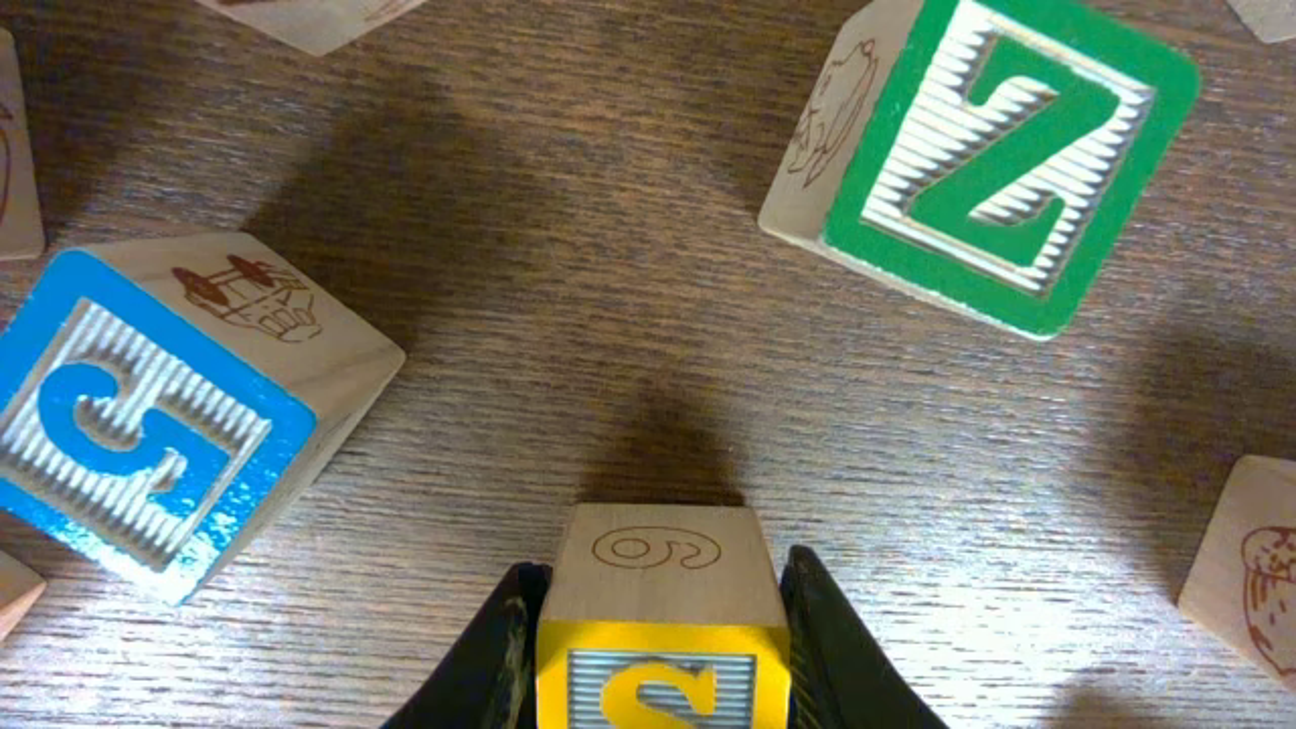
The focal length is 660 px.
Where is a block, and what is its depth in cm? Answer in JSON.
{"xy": [195, 373], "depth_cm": 6.8}
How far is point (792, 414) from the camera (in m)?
0.103
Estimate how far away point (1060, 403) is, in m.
0.104
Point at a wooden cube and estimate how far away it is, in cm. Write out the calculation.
Pixel: (663, 649)
Edges: (541, 616), (784, 616)
Size in the image = 784 - 541 = 243 px
Actual size: about 2.9 cm
Distance from the camera = focal length * actual size / size in the image = 660 * 2.9 / 243 = 7.9 cm
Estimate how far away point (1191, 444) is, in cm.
10.6
